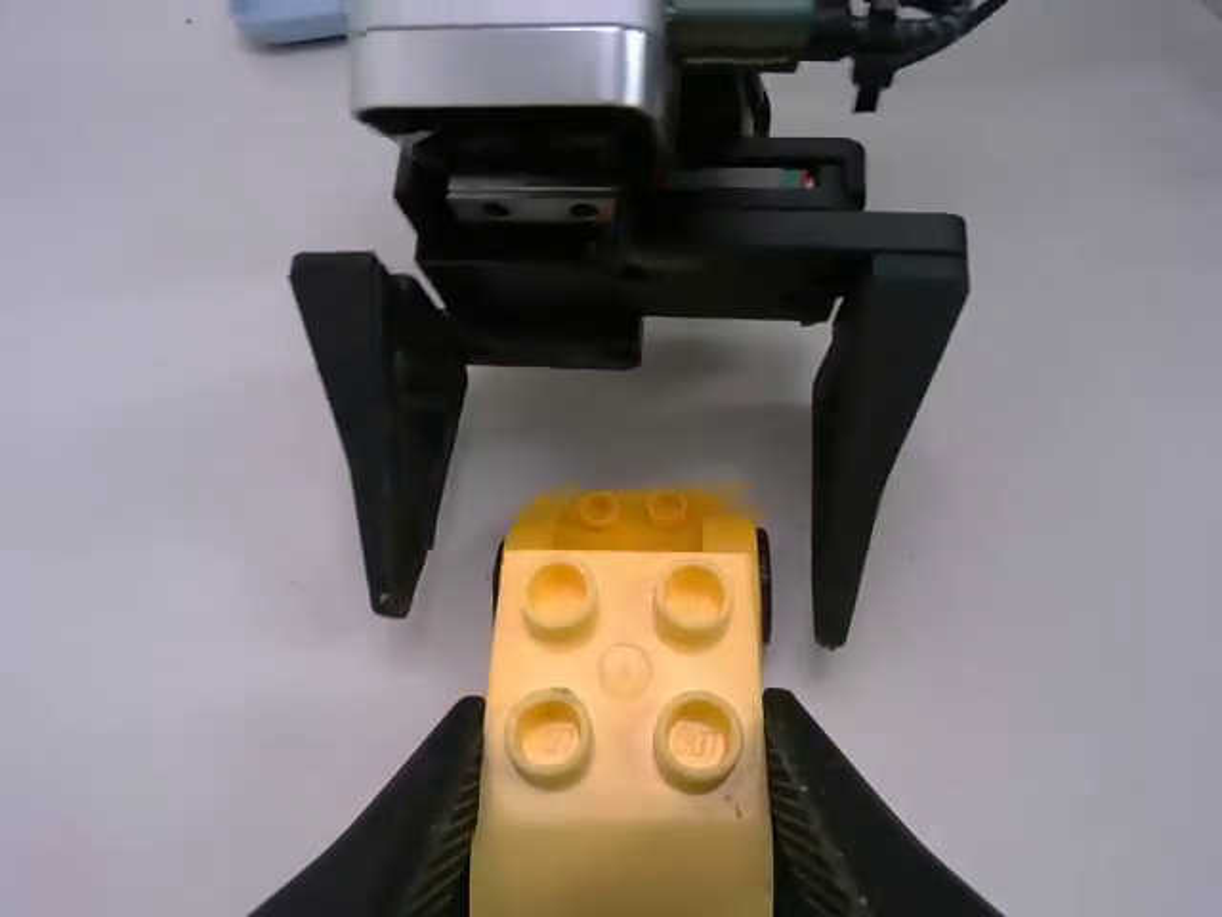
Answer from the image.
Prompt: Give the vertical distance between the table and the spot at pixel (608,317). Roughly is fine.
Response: ~5cm

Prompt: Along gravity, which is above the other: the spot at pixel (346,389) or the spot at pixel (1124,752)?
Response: the spot at pixel (346,389)

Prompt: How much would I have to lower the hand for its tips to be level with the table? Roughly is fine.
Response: ~8cm

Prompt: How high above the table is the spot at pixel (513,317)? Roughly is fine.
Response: ~5cm

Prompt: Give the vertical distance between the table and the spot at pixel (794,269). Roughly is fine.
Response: ~7cm

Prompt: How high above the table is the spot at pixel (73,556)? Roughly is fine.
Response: ~0cm

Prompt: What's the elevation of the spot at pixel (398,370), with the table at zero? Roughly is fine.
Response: ~6cm

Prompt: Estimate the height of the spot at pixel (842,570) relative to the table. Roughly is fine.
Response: ~3cm

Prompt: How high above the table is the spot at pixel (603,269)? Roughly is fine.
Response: ~7cm

